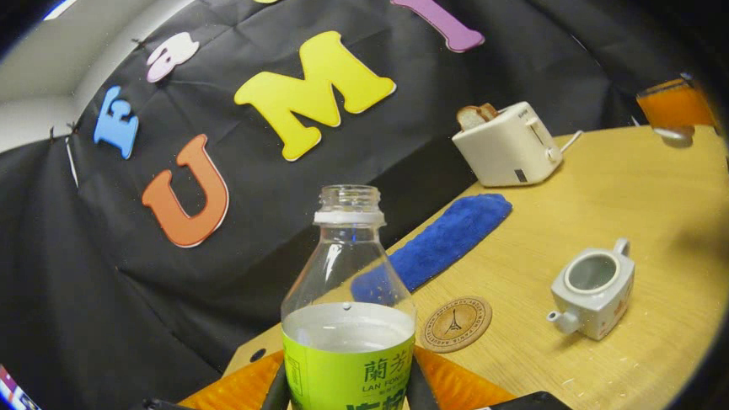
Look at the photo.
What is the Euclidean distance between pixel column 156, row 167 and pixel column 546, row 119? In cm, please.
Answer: 108.7
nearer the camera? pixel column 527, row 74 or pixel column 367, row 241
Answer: pixel column 367, row 241
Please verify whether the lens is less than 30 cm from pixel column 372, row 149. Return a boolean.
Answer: false
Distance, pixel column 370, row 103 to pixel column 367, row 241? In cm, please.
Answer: 56.4
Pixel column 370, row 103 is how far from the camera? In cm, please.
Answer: 58.9
